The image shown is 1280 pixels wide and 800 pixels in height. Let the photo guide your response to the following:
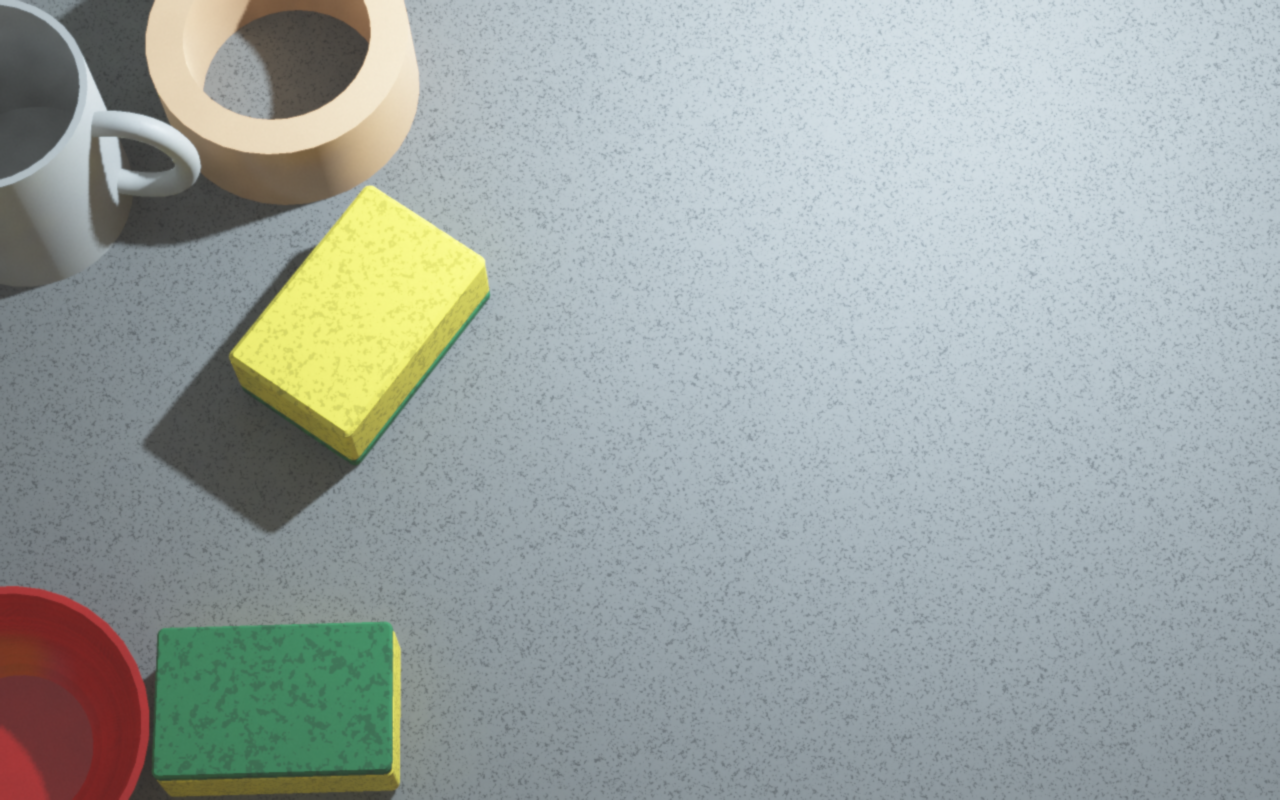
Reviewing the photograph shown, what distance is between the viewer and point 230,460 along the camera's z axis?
42.63 inches

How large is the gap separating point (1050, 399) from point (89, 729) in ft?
1.305

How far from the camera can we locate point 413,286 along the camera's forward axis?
106.9 centimetres

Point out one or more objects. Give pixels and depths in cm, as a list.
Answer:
- mug [84,166]: 105.6 cm

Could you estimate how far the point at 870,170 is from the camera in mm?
1123

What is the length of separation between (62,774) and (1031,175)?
0.456 m

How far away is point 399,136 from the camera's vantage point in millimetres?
1124

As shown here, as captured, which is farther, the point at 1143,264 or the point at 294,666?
the point at 1143,264

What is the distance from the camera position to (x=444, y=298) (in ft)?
3.500

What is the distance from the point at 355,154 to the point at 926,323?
24.1cm

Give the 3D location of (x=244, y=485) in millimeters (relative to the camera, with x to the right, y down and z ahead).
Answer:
(-157, 34, 1079)

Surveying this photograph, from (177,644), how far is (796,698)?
23.6cm

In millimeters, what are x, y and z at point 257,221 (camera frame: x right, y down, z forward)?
(-157, -73, 1120)

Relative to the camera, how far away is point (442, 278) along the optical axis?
1070 millimetres

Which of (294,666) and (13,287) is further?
(13,287)

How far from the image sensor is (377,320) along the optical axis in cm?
106.4

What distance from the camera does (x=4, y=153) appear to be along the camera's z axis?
3.701 ft
